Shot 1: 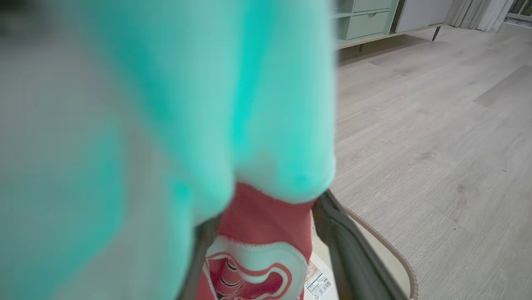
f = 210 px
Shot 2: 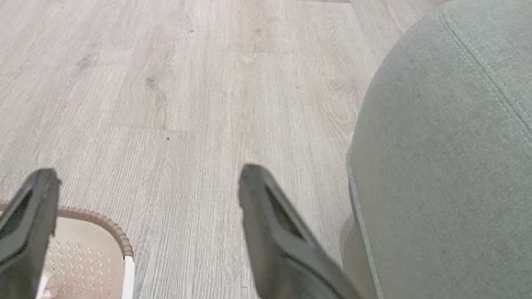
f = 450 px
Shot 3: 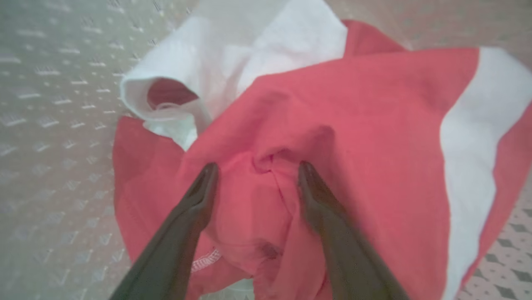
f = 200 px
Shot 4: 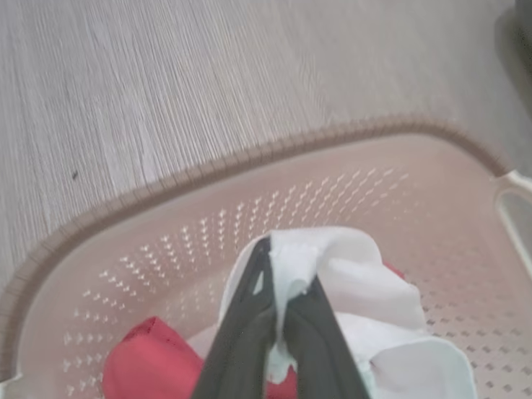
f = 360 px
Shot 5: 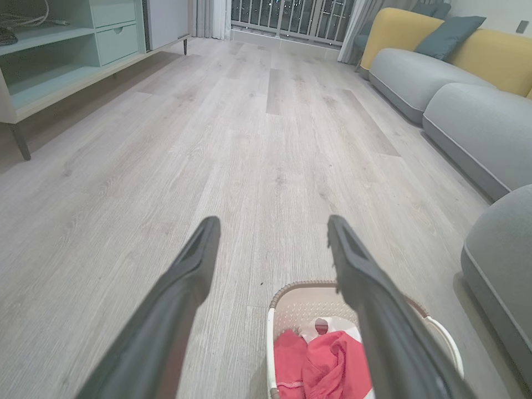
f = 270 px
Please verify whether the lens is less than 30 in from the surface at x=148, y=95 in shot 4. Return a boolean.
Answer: True
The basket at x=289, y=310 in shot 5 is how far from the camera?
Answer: The camera is separated from the basket at x=289, y=310 in shot 5 by 20.5 in.
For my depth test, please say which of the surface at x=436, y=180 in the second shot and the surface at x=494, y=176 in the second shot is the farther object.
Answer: Comparing the surface at x=436, y=180 in the second shot with the surface at x=494, y=176 in the second shot, the object at greater depth is the surface at x=436, y=180 in the second shot.
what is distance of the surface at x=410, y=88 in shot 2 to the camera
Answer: The distance from the camera to the surface at x=410, y=88 in shot 2 is 19.6 in.
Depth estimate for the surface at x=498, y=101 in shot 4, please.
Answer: The scene depth at the surface at x=498, y=101 in shot 4 is 16.7 in.
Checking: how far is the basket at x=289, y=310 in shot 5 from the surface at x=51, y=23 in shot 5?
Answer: A string stretched from the basket at x=289, y=310 in shot 5 to the surface at x=51, y=23 in shot 5 would measure 55.4 in.
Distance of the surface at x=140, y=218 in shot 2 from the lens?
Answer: Measured from the camera, the surface at x=140, y=218 in shot 2 is 26.9 in away.
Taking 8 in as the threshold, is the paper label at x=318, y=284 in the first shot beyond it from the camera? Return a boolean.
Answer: True
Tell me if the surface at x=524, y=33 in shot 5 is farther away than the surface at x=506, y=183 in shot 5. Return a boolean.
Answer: True
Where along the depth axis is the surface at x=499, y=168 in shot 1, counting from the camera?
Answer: The distance from the camera to the surface at x=499, y=168 in shot 1 comes out to 30.7 in.
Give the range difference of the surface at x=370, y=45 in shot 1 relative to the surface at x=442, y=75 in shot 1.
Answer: Along the optical axis, the surface at x=370, y=45 in shot 1 lies beyond the surface at x=442, y=75 in shot 1 by 20.5 in.
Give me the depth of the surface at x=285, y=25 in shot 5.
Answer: Measured from the camera, the surface at x=285, y=25 in shot 5 is 149.3 in away.
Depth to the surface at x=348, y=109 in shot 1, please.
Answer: The distance from the camera to the surface at x=348, y=109 in shot 1 comes out to 43.8 in.
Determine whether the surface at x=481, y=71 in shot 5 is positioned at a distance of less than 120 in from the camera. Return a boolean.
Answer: True
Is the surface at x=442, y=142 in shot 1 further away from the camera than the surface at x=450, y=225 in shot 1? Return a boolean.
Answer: True
